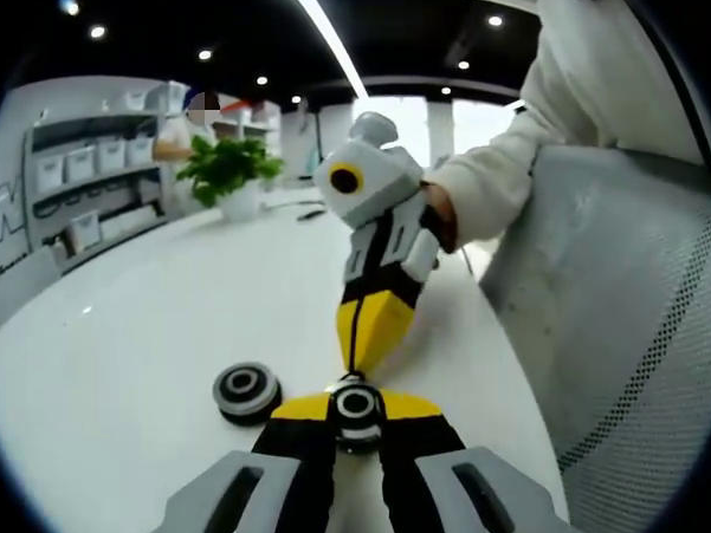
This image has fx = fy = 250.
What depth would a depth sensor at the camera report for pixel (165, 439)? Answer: 0.09 metres.
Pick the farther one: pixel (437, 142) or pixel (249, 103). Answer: Pixel (437, 142).
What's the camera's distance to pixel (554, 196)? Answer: 0.20 metres.
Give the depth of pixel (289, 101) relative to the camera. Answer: 4.36 metres.
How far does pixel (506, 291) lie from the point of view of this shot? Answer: 0.25 metres.
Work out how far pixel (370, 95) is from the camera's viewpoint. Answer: 4.47 metres.
